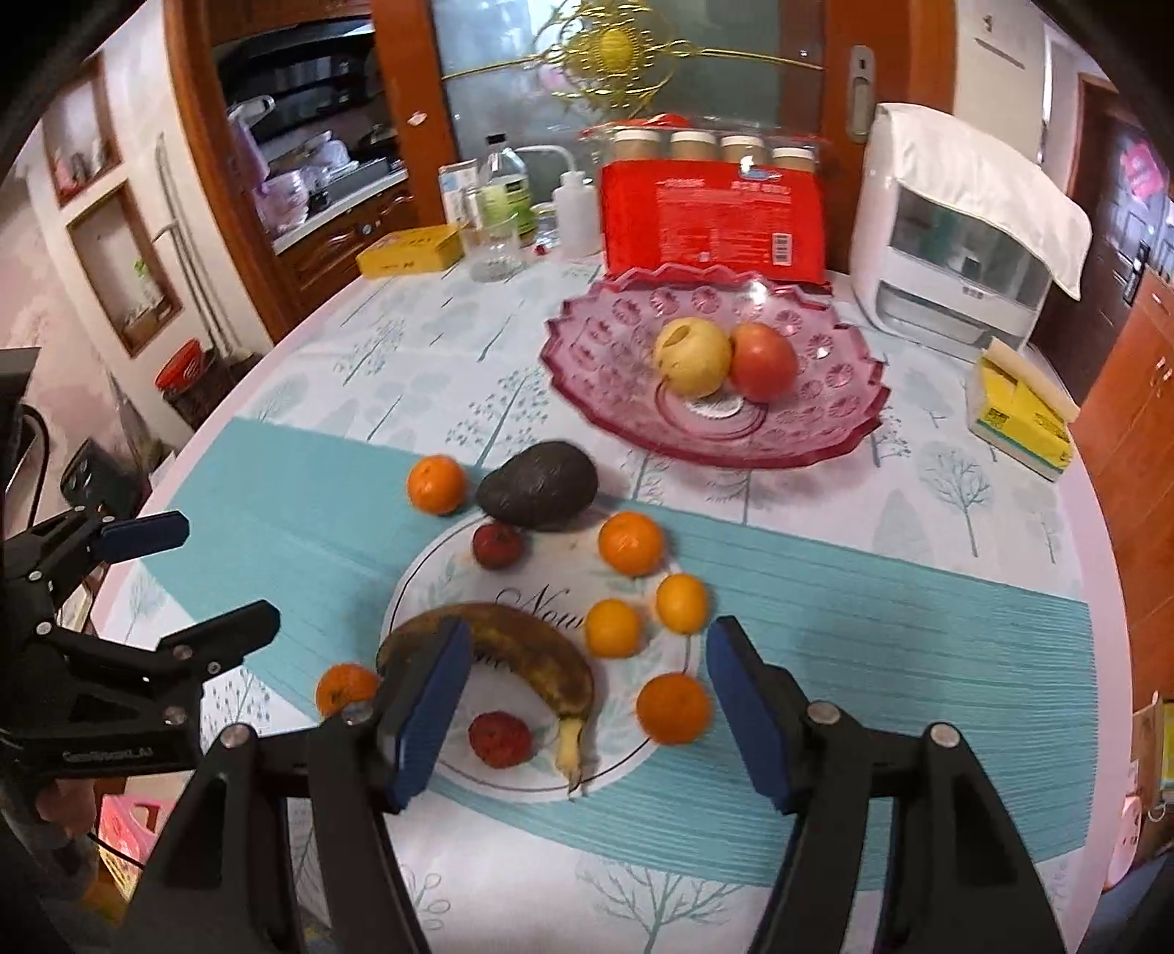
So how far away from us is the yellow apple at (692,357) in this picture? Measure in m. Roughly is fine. about 0.33 m
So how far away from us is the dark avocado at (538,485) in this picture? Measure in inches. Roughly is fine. about 11 in
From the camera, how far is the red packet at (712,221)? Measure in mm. about 433 mm
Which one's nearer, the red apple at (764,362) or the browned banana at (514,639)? the browned banana
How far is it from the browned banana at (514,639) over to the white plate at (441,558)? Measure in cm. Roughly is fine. about 10 cm
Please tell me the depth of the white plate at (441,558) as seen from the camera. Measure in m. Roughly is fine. about 0.30 m
